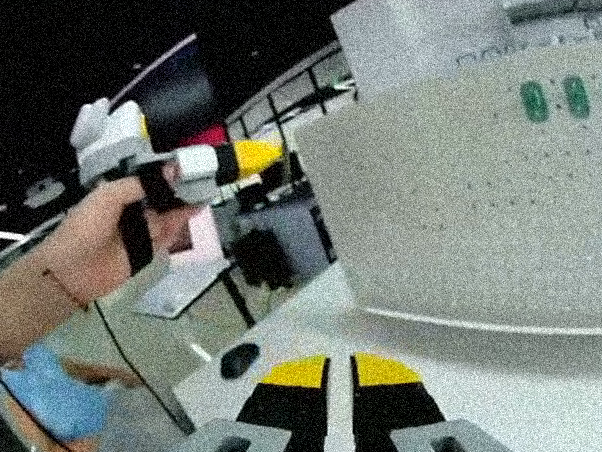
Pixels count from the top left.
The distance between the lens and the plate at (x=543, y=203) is 0.2 metres.
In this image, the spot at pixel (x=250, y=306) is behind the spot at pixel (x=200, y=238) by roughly 1.7 metres.
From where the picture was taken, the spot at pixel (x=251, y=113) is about 5.1 metres away.
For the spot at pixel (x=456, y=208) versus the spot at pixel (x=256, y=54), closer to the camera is the spot at pixel (x=456, y=208).
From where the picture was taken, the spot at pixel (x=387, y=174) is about 0.4 metres away.
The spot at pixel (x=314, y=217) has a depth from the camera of 2.4 metres.
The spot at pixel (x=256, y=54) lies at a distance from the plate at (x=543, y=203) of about 3.7 metres.
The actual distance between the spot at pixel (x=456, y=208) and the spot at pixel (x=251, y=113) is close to 5.4 metres.
